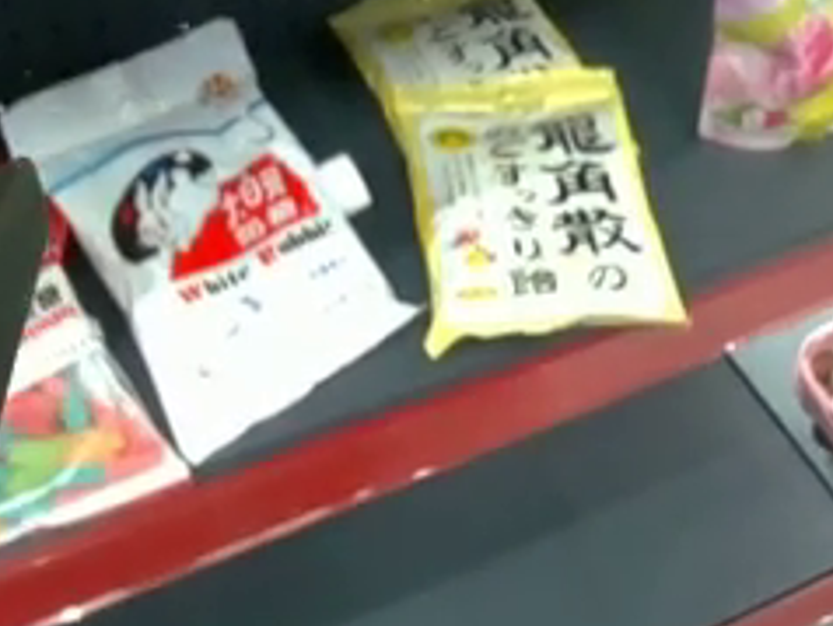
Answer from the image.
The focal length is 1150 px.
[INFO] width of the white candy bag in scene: 4.7 inches.
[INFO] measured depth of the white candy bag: 22.0 inches.
